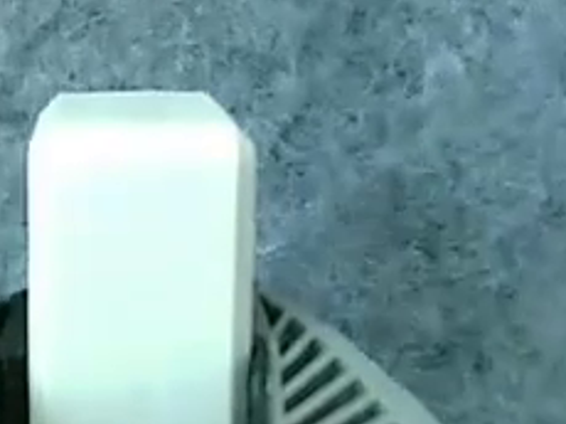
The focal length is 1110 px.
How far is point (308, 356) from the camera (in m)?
0.107
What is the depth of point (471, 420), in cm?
14.8
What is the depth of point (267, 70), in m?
0.149
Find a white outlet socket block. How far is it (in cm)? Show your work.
Location: (134, 213)
Edges: (28, 368), (247, 368)
Size in the image = 247 - 28 = 219 px
Actual size ≈ 2.0 cm
Distance from the camera = focal length × actual size / size in the image = 1110 × 2.0 / 219 = 10.1 cm
